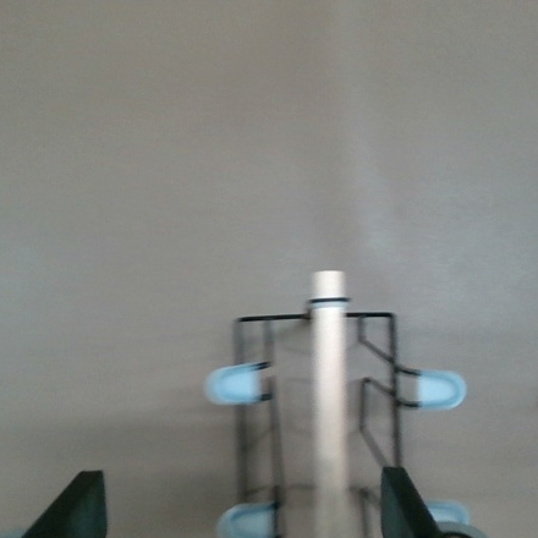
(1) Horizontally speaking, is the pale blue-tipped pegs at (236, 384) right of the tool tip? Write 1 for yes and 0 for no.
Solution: 0
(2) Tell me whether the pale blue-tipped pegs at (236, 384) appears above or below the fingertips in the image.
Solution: In the image, the pale blue-tipped pegs at (236, 384) is above the fingertips.
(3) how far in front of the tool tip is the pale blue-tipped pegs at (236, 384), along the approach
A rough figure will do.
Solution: It's 0.11 m.
